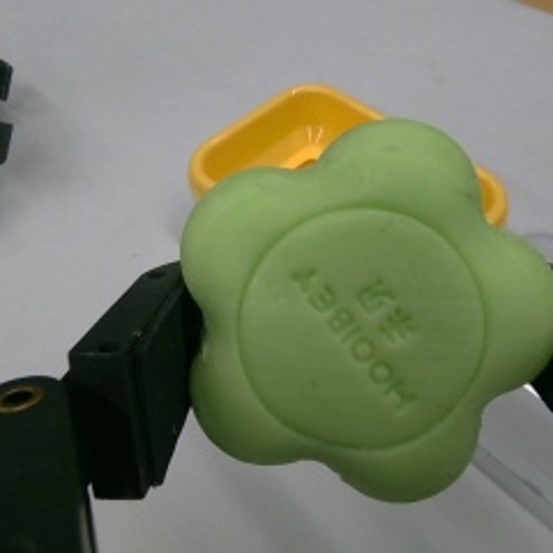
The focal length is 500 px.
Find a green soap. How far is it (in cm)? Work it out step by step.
Location: (379, 305)
Edges: (244, 173), (465, 465)
Size in pixels = √((465 - 244)² + (465 - 173)²) = 366 px
True size ≈ 5.6 cm
Depth = focal length · true size / size in pixels = 500 · 5.6 / 366 = 7.7 cm
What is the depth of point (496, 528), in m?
0.172
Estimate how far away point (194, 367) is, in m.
0.083
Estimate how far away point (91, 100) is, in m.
0.312
